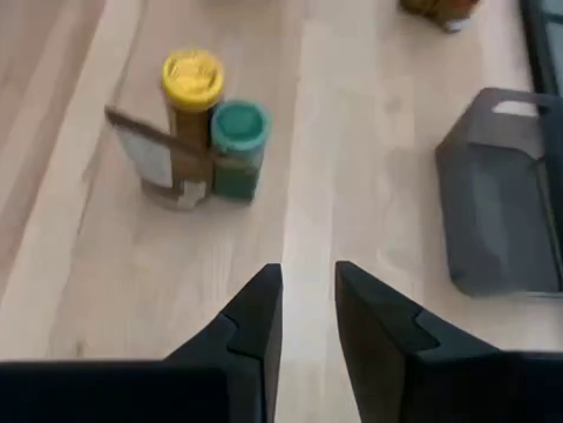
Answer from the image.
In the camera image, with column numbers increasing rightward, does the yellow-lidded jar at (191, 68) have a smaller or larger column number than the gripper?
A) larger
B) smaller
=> B) smaller
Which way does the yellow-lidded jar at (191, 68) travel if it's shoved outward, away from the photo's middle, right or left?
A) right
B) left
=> B) left
